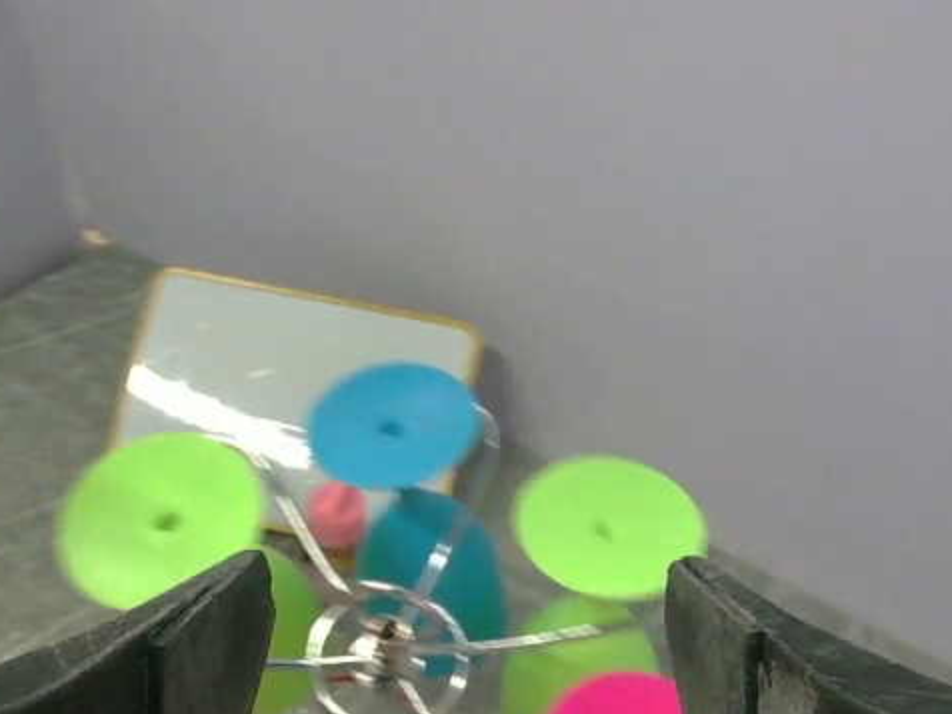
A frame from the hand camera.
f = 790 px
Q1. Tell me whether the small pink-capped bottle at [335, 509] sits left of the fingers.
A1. yes

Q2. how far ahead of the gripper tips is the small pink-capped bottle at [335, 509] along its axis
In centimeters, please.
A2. It's 25.7 cm.

